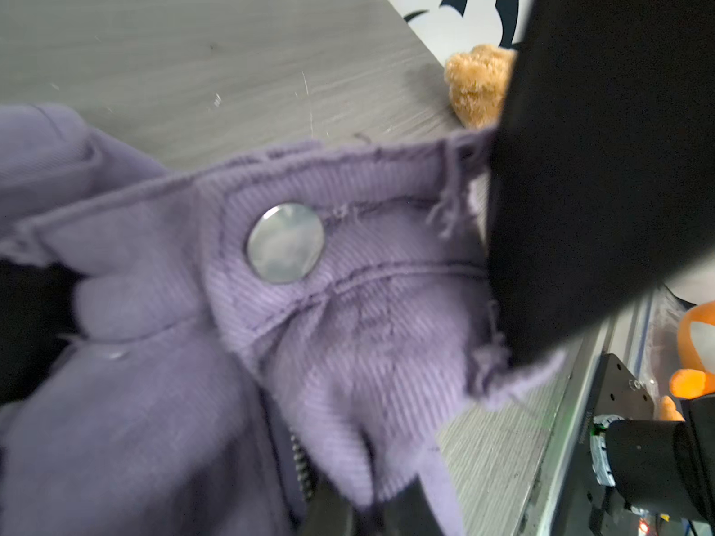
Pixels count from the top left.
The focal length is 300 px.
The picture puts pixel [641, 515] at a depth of 10.4 in.
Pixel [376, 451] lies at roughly 2.7 in from the camera.
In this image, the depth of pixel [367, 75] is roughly 14.0 in.
